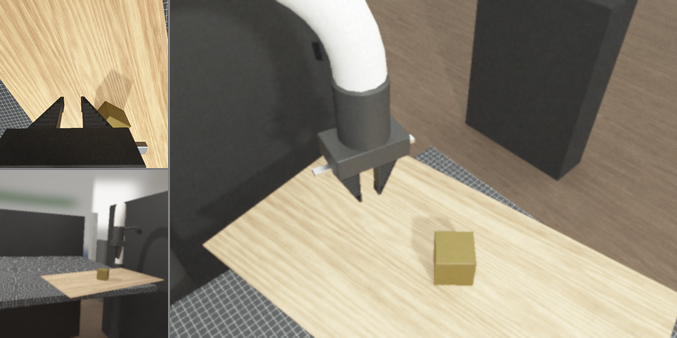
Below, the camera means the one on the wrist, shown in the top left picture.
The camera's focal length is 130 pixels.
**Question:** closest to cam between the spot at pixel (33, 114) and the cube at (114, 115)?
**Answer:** the cube at (114, 115)

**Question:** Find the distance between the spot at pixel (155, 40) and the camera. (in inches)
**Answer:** 9.5 inches

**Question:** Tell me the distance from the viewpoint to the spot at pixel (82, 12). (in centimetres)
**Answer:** 21.9 centimetres

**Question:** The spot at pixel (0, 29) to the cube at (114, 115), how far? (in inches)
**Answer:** 10.7 inches

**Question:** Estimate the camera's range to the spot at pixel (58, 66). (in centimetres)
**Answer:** 26.0 centimetres

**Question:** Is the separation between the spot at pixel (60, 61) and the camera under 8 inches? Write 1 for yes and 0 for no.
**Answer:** 0

